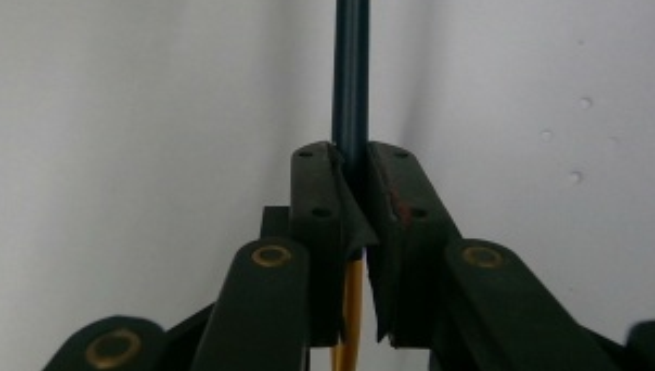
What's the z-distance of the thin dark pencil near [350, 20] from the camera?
9.5 cm.
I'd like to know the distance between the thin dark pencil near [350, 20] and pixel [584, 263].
11.0 cm.
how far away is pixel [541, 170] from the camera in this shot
14.9 cm.
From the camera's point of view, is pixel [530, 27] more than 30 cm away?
No.
